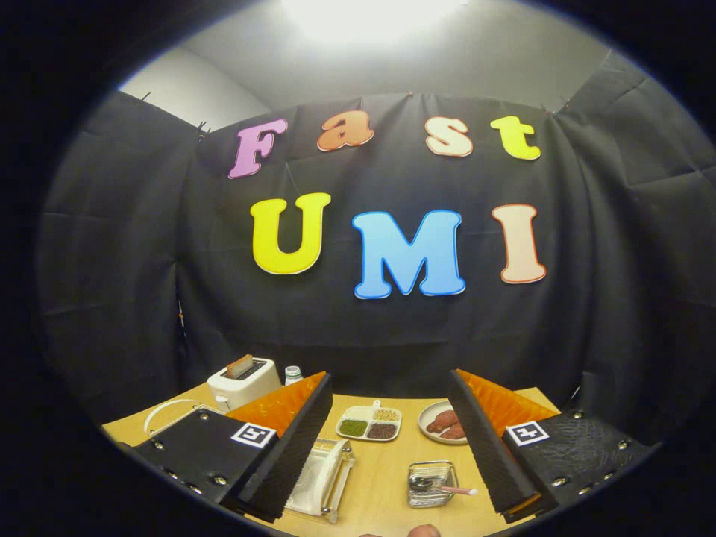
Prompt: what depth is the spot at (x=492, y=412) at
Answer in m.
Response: Maybe 0.078m.

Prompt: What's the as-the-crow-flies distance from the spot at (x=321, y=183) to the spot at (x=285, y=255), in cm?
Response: Around 29.9cm, point to point.

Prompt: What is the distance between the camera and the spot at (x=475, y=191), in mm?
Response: It's 690mm away.

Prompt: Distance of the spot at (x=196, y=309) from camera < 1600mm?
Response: Yep.

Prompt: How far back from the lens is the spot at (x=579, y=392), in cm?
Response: Estimated at 46.8cm.

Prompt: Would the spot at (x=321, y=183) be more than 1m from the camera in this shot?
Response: Nope.

